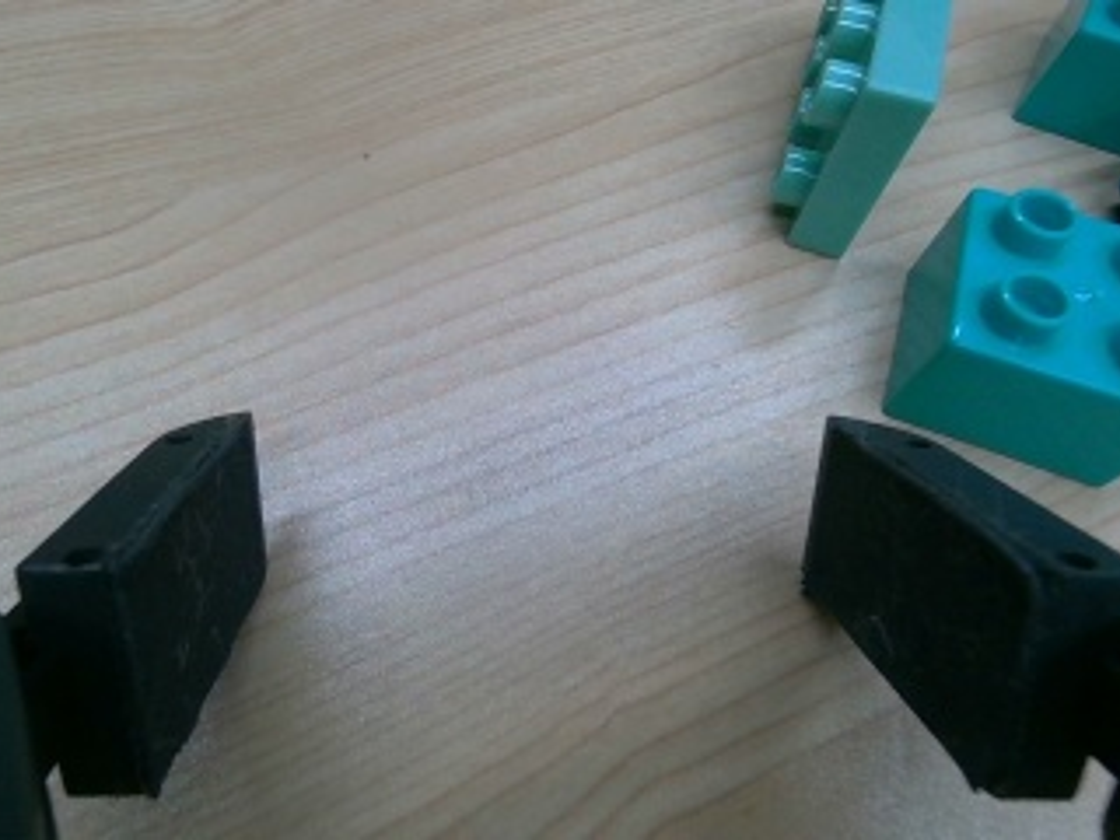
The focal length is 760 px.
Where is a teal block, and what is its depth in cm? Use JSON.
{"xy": [1048, 369], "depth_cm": 9.7}
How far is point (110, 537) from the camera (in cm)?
6.0
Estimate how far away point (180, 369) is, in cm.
11.9
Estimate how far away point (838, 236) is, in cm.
12.6
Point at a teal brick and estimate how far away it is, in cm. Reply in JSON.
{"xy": [1118, 68], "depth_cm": 13.3}
